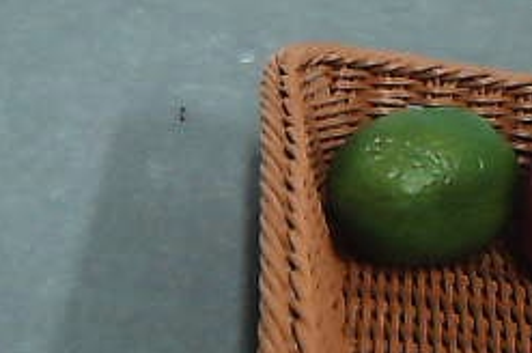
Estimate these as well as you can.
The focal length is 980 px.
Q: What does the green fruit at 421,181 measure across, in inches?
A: Looks like 2.7 in.
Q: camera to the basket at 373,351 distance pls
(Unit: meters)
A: The basket at 373,351 sits about 0.324 m away.
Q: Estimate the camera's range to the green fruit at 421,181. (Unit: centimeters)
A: 33.7 cm from the camera.
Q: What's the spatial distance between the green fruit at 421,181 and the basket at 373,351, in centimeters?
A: About 6.1 cm, straight-line.
